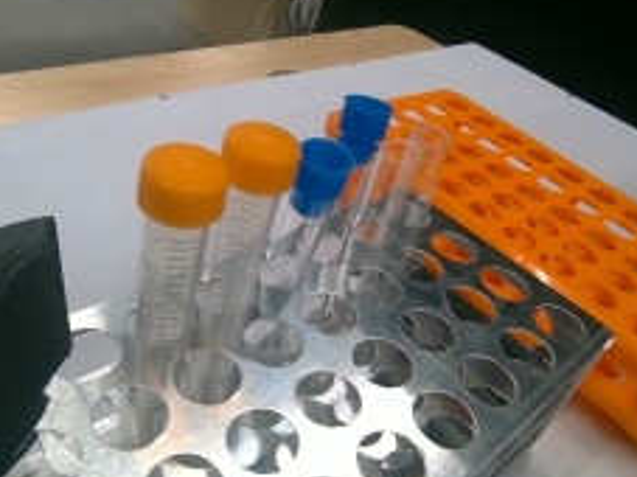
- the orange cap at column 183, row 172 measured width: 1.9 cm
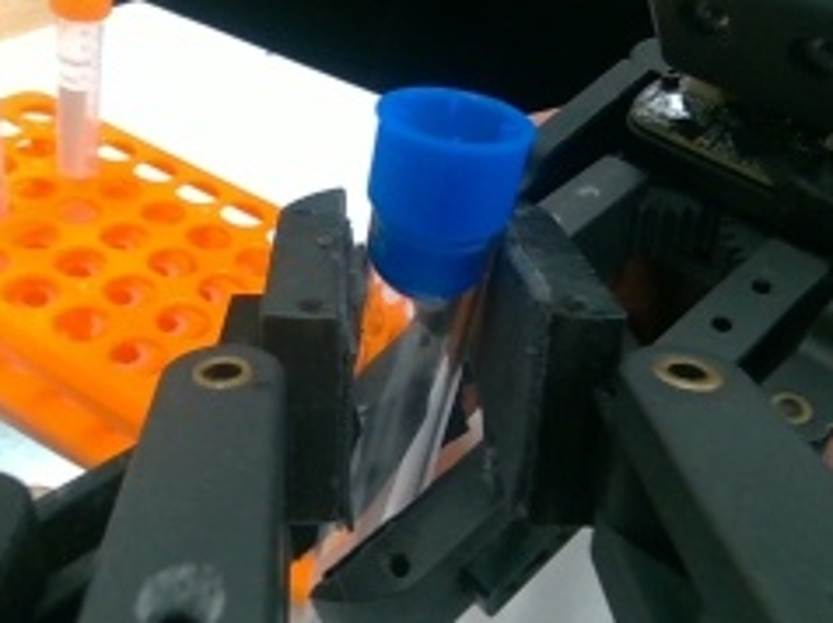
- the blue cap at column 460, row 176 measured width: 1.6 cm
